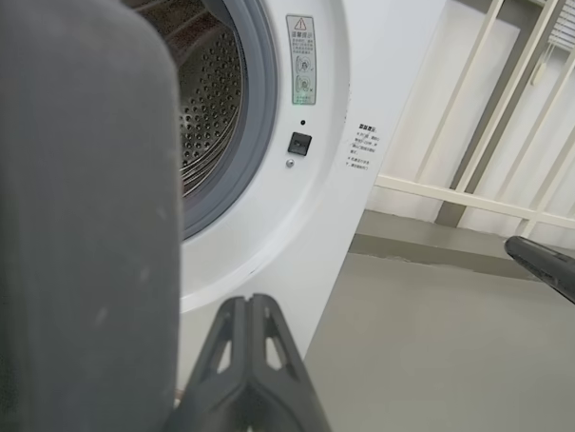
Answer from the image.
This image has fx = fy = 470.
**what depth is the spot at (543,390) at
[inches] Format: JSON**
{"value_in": 41}

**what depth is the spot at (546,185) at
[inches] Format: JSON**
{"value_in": 59}

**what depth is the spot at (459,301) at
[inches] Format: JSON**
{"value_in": 52}

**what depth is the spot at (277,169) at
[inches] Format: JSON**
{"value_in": 19}

